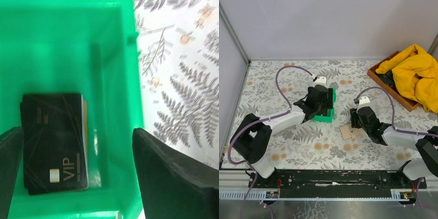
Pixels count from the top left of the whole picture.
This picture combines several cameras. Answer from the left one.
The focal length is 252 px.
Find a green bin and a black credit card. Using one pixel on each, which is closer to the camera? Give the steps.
Green bin: pixel (43, 7), depth ≈ 17.6 cm
Black credit card: pixel (54, 142), depth ≈ 22.9 cm
Comparison: 17.6 < 22.9
Answer: green bin
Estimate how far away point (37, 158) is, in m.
0.226
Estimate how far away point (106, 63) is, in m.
0.234
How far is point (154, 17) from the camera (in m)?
0.263
